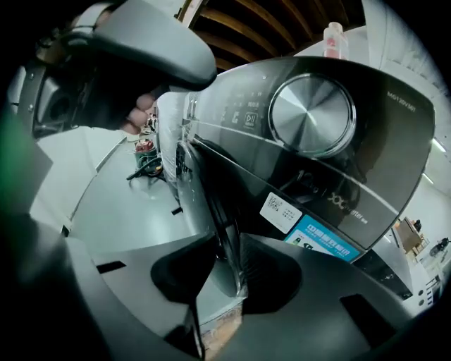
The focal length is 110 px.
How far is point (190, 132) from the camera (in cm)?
28.7
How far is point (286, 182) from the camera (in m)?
0.095
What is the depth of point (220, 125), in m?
0.158
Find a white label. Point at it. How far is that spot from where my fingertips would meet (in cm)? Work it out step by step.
Where the fingertips would meet: at (221, 232), depth ≈ 10.7 cm
White label: at (280, 211), depth ≈ 10.4 cm
Ahead = object depth - fingertip depth = 10.4 - 10.7 = -0.3 cm
Right of the fingertips ≈ 6.2 cm
Down from the fingertips ≈ -2.2 cm
Distance = √(ahead² + right² + down²) = √((-0.3)² + 6.2² + (-2.2)²) = 6.6 cm
